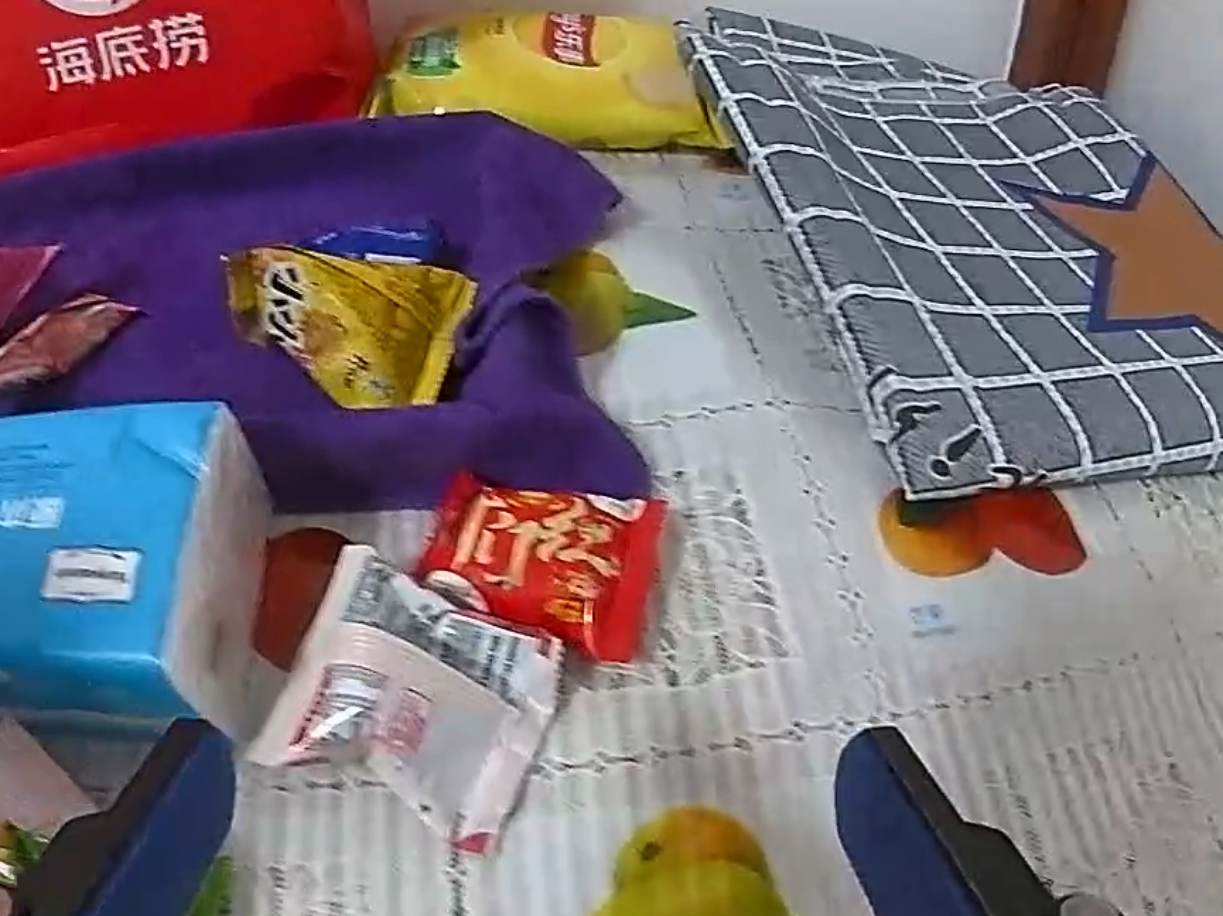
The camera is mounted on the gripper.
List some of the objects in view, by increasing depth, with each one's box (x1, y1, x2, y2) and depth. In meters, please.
white plastic snack packet: [249, 544, 564, 852]; 0.216 m
red snack packet: [416, 474, 667, 663]; 0.240 m
yellow snack packet: [226, 245, 476, 409]; 0.280 m
yellow chip bag: [369, 13, 728, 150]; 0.406 m

